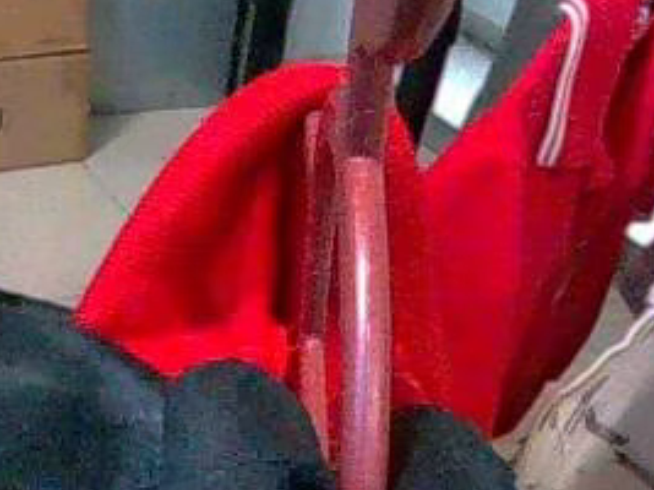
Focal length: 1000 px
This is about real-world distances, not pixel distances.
A straight line from point (64,439) to point (111,395) would be 0.8 centimeters long.
The distance from the camera to point (64,439) is 11.8 centimeters.
The segment joining point (131,354) and point (209,400) has a length of 4.5 centimeters.
Of point (557,207) and point (131,354), the one farther from the camera is point (557,207).
